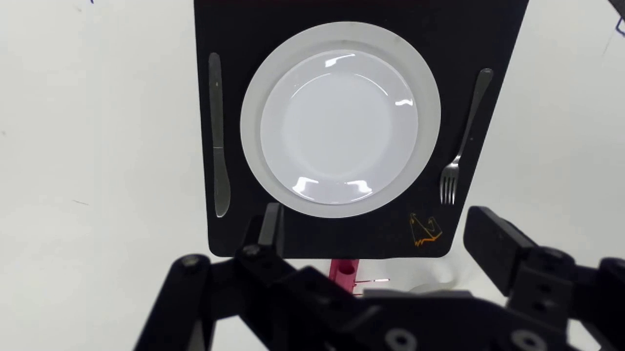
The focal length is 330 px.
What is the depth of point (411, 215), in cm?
48.6
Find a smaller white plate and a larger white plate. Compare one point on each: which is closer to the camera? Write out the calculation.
Smaller white plate: at (336, 127), depth ~ 40.9 cm
Larger white plate: at (390, 48), depth ~ 36.6 cm
Depths: 36.6 < 40.9
Answer: larger white plate
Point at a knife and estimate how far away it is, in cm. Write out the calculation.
Pixel: (218, 131)
Edges: (214, 52), (223, 215)
Span in the image = sqrt((223 - 214)**2 + (215 - 52)**2) = 163 px
Physical span ~ 21.1 cm
Distance = focal length * physical span / span in the image = 330 * 21.1 / 163 = 42.7 cm
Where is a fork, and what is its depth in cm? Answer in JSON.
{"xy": [469, 120], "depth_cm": 42.8}
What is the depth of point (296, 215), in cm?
47.0
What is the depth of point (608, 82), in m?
0.426
